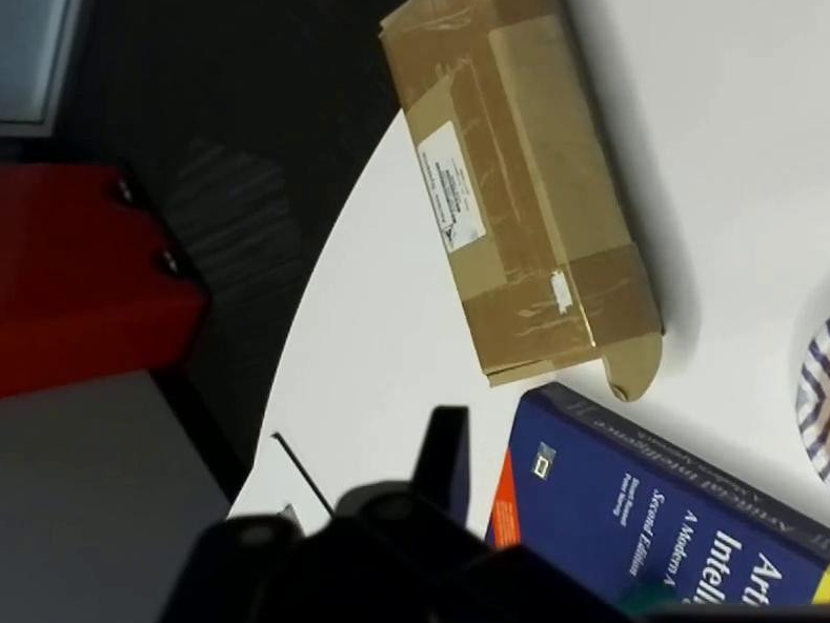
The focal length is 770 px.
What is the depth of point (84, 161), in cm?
256.2
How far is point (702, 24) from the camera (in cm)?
44.4
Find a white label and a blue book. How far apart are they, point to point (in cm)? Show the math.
White label: pixel (462, 228), depth ≈ 51.5 cm
Blue book: pixel (659, 530), depth ≈ 47.8 cm
Difference across the image ≈ 23.0 cm
Depth difference = 51.5 − 47.8 = 3.7 cm
Straight-line distance = √(difference across the image² + depth difference²) = √(23.0² + 3.7²) = 23.3 cm
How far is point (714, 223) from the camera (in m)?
0.462
